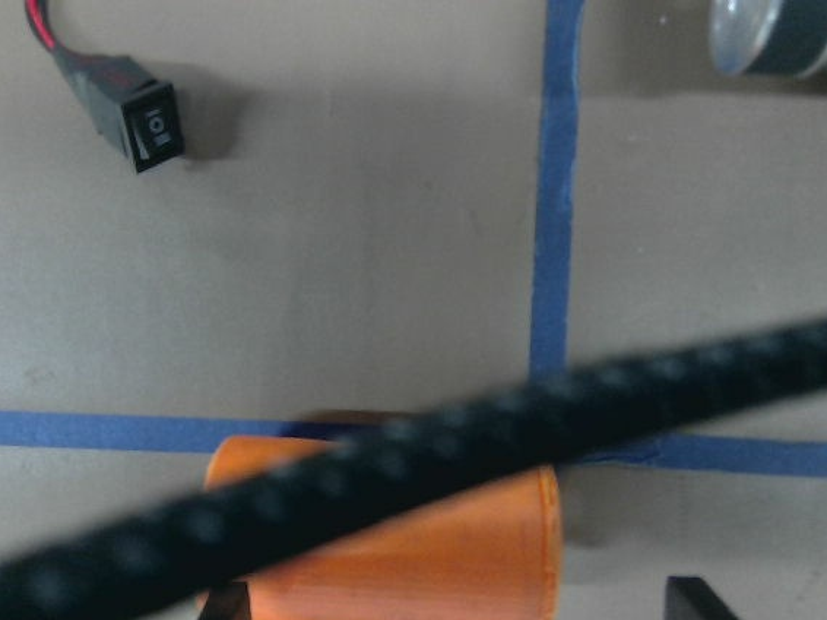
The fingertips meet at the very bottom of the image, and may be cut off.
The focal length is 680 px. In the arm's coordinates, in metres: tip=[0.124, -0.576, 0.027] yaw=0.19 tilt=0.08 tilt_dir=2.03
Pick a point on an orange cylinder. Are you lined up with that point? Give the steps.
Orange cylinder: at (411, 563)
Going straight down, the gripper lands at: (452, 596)
Offset right in the picture ≈ -0.009 m
Offset up in the picture ≈ 0.010 m
Picture right, in the arm's axes = (cos(yaw), sin(yaw)) = (cos(0.19), sin(0.19)) = (0.982, 0.189)
Picture up, in the arm's axes = (-sin(yaw), cos(yaw)) = (-0.189, 0.982)
Move = offset right × picture right + offset up × picture up = -0.009 × (0.982, 0.189) + 0.010 × (-0.189, 0.982) = (-0.011, 0.008) m
Target = tip + move = (0.124, -0.576) + (-0.011, 0.008) = (0.113, -0.568) m
Distance to move = √((-0.011)² + 0.008²) = 0.014 m
Lined up (within 0.02 m)? 0.014 < 0.02, so yes
